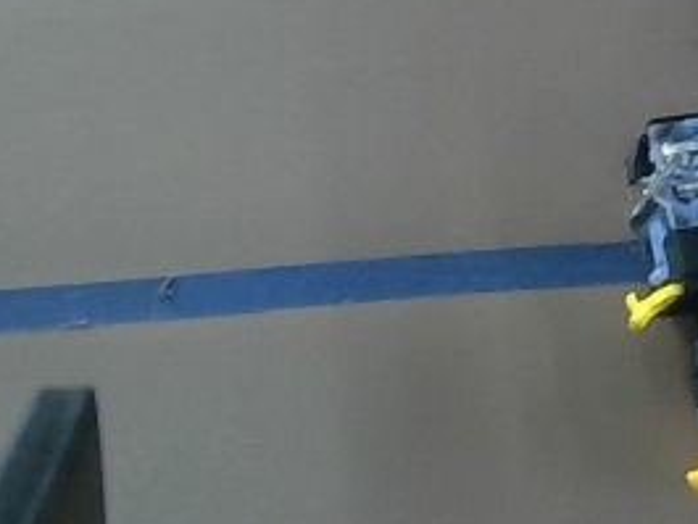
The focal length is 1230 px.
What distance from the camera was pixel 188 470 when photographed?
27.6cm

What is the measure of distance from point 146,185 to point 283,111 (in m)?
0.037

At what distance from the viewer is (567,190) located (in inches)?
11.30

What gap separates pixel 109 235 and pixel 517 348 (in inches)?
3.81

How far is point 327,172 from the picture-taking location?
28.8 centimetres

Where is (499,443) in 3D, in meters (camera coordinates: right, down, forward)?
(0.033, 0.040, 0.277)

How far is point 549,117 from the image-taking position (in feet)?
0.951

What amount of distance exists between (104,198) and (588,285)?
0.114 m

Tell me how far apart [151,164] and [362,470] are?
3.35 inches

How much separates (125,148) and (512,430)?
110 millimetres

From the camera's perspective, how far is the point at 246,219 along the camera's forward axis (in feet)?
0.939

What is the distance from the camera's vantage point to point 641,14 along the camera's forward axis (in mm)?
294

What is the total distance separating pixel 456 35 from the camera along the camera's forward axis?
29.4 cm

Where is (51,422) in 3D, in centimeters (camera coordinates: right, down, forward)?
(-3.3, 1.8, 14.0)

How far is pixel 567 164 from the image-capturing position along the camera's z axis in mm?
288

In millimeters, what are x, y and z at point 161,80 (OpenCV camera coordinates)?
(-45, -44, 293)

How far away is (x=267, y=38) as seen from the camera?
0.294 m
